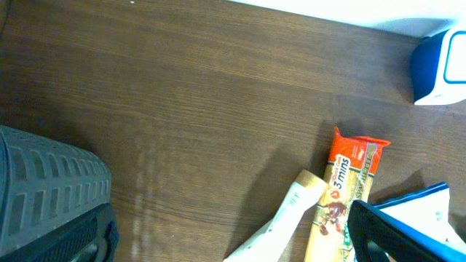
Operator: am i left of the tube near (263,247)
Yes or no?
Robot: yes
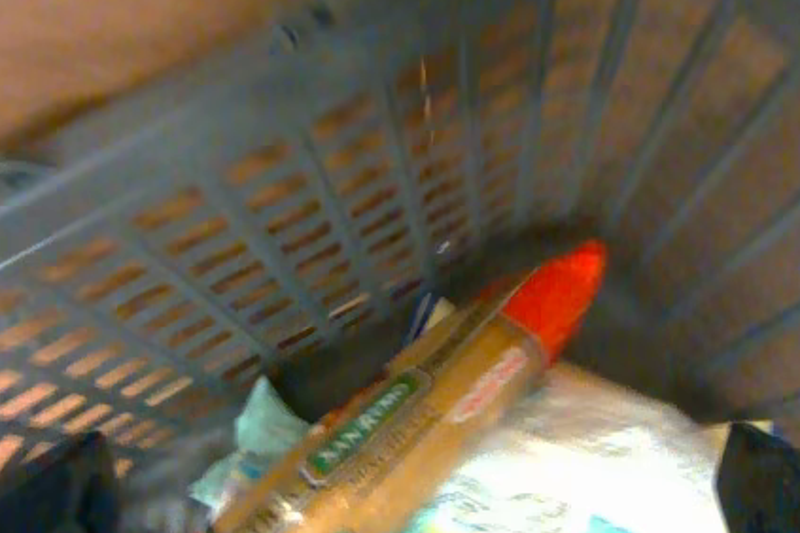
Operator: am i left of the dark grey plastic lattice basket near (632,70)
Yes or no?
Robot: yes
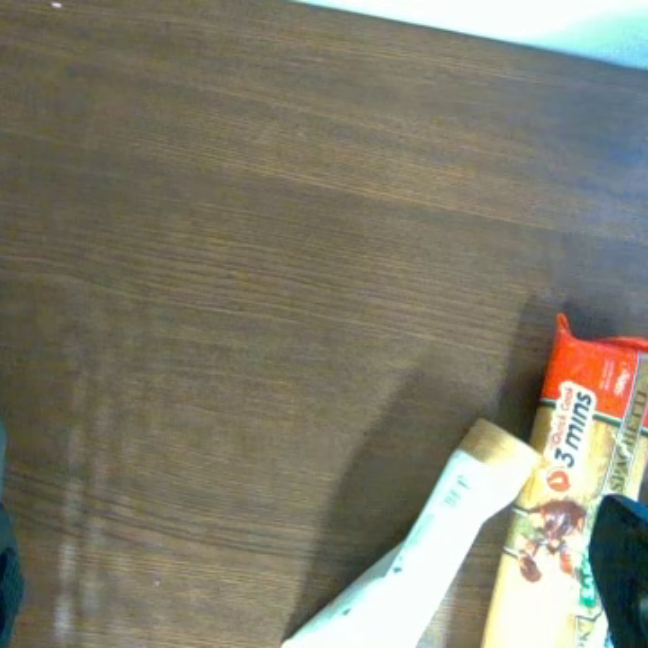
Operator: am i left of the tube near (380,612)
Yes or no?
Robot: yes
